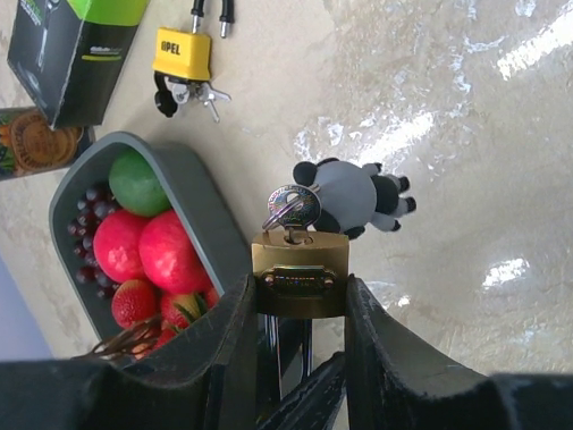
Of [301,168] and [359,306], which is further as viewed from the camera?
[301,168]

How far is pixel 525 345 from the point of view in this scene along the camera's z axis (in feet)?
0.911

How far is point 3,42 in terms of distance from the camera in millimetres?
597

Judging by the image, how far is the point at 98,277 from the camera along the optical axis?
0.505 metres

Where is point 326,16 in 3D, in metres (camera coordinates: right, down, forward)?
(0.027, -0.134, 0.304)

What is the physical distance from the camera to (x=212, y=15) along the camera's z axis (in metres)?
0.365

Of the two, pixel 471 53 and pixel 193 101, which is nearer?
pixel 471 53

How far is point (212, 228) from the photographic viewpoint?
1.238 ft

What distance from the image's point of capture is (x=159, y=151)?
38.0 centimetres

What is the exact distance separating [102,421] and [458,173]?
0.904 feet

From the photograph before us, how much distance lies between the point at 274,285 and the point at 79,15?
0.356 metres

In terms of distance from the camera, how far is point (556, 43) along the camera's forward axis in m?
0.227

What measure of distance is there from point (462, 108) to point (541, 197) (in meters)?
0.070

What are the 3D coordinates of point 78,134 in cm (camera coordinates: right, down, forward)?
(-23.1, -8.9, 51.0)

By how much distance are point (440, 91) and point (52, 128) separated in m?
0.390

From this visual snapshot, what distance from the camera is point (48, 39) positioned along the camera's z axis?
0.431 metres

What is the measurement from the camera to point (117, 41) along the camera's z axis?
0.422 metres

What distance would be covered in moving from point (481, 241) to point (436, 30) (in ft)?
0.433

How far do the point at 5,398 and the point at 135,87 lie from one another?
1.512 feet

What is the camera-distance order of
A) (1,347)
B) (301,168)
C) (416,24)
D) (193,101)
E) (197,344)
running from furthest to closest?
(1,347) → (193,101) → (416,24) → (301,168) → (197,344)

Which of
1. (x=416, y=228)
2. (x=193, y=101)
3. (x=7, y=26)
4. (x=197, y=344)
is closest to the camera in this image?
(x=197, y=344)

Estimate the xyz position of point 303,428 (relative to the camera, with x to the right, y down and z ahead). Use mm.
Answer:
(6, 72, 147)

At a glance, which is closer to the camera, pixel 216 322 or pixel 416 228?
pixel 216 322
